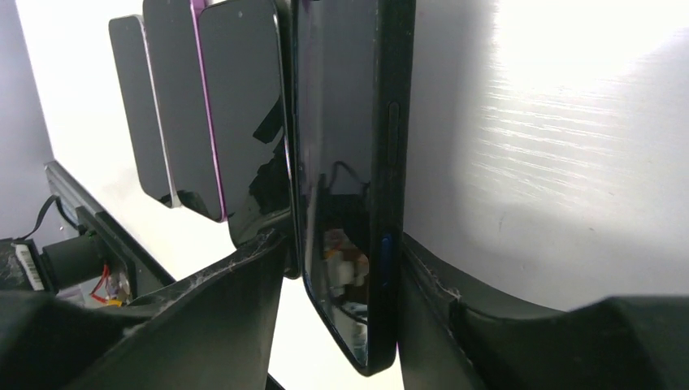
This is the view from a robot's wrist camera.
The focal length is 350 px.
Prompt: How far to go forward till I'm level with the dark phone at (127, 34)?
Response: Approx. 17.4 cm.

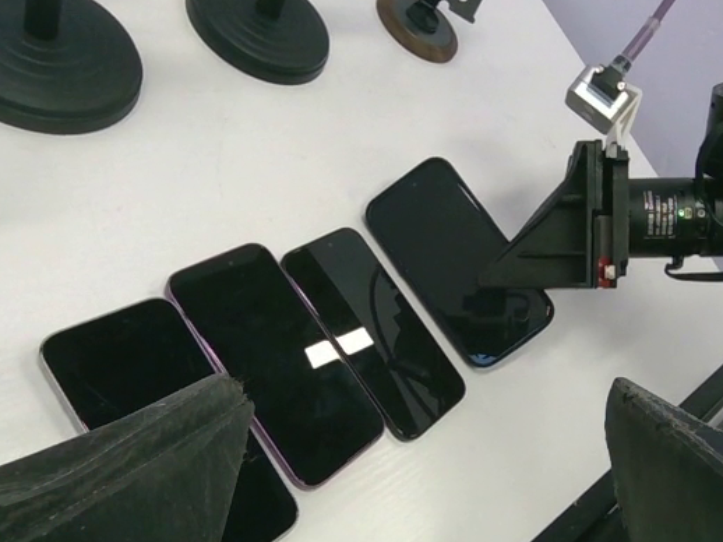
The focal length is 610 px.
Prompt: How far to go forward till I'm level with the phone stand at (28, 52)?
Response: Approx. 24.9 cm.

